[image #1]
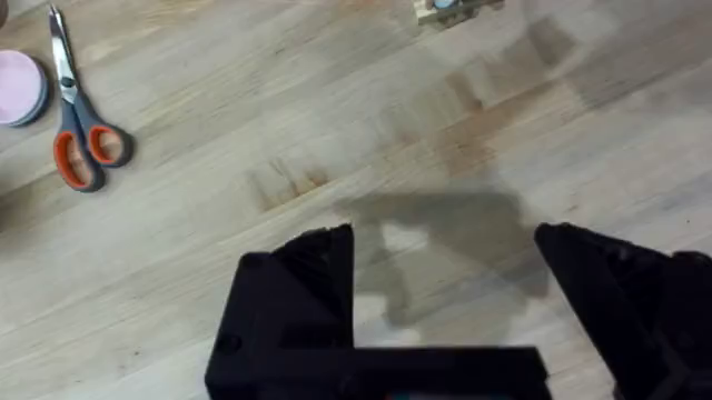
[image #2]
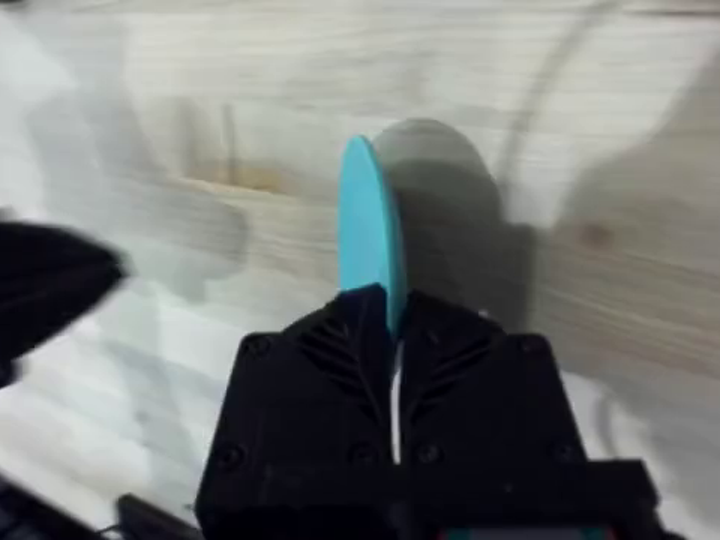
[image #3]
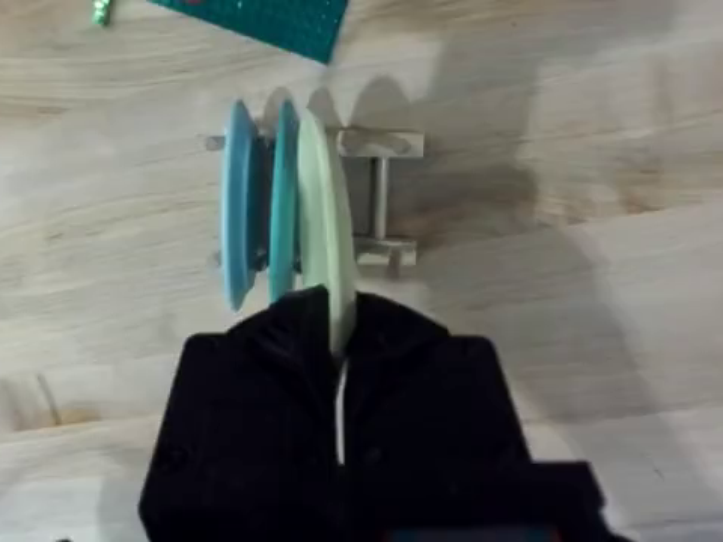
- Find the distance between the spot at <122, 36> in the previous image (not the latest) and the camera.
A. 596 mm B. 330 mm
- B
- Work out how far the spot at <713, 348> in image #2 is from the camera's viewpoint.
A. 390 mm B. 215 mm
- B
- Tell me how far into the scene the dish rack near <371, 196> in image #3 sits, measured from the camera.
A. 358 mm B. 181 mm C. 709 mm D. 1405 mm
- A
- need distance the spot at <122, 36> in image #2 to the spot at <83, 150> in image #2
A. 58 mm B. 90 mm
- B
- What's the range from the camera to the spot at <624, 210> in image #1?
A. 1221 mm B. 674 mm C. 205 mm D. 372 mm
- D
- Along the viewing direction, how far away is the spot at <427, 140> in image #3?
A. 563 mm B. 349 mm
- B
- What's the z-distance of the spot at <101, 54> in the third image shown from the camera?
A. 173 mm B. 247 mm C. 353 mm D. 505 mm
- C
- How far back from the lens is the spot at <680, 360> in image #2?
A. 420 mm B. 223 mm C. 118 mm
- B
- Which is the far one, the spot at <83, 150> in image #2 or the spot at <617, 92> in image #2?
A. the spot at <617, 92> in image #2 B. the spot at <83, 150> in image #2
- B
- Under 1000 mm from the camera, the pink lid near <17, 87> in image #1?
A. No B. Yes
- B
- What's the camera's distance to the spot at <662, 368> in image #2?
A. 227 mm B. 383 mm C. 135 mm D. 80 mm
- A
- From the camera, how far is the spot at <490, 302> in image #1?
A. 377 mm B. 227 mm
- A
